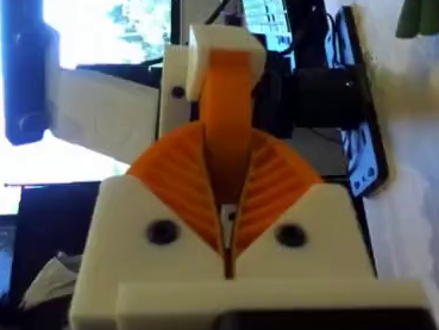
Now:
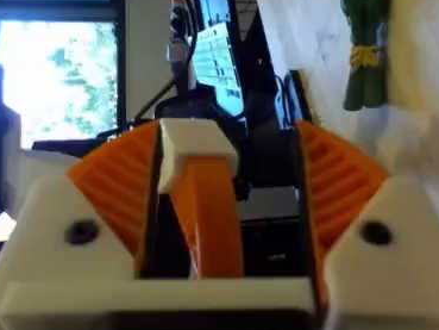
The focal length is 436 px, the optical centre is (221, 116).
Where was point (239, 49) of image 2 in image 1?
out of view
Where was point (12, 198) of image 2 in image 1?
[55, 116]
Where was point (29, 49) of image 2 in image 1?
[87, 2]
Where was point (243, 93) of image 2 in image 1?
[293, 38]
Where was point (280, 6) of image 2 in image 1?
out of view
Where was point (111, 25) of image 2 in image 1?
out of view
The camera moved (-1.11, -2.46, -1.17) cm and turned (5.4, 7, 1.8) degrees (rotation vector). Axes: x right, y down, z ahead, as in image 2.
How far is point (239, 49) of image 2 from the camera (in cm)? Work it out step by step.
Match in image 1: out of view, so can't triangulate
Depth by eye ≈ 80.6 cm
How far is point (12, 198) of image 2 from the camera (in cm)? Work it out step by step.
Match in image 1: (55, 116)
Lens distortion: small
Corrected for the turn = (55, 116) rotated by (-5.4, -7, -1.8) degrees = (-10, 165)
Shift in y = 165 - 198 = -33 px
Pixels from centre = 165 - 116 = 49 px
Depth = (focal length × move down - pixels from centre × move ahead) / shift = (436 × (-2.46) - 49 × (-1.17)) / (-33) = (-1072.56 - (-57.33)) / (-33) = -1015.23 / (-33) = 30.8 cm
